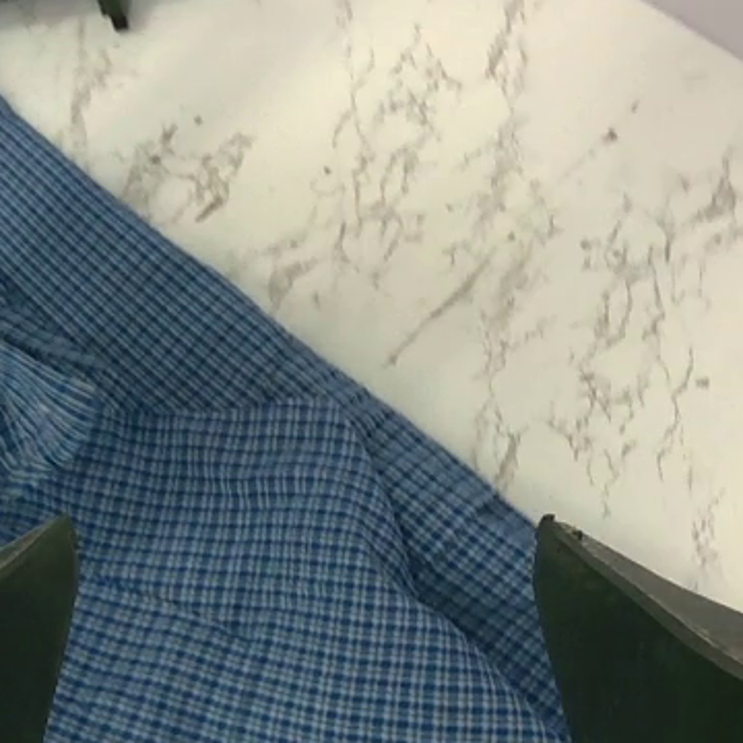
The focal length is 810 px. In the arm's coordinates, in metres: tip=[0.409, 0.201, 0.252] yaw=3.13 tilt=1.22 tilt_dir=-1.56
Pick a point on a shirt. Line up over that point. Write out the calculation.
Shirt: at (279, 618)
Going straight down, the gripper lands at: (338, 644)
Offset right in the image ≈ -0.025 m
Offset up in the image ≈ 0.013 m
Image right, in the arm's axes = (cos(yaw), sin(yaw)) = (cos(3.13), sin(3.13)) = (-1.000, 0.012)
Image up, in the arm's axes = (-sin(yaw), cos(yaw)) = (-0.012, -1.000)
Move = offset right × image right + offset up × image up = -0.025 × (-1.000, 0.012) + 0.013 × (-0.012, -1.000) = (0.025, -0.013) m
Target = tip + move = (0.409, 0.201) + (0.025, -0.013) = (0.434, 0.188) m
Distance to move = √(0.025² + (-0.013)²) = 0.028 m
Lined up already (within 0.02 m)? 0.028 ≥ 0.02, so no
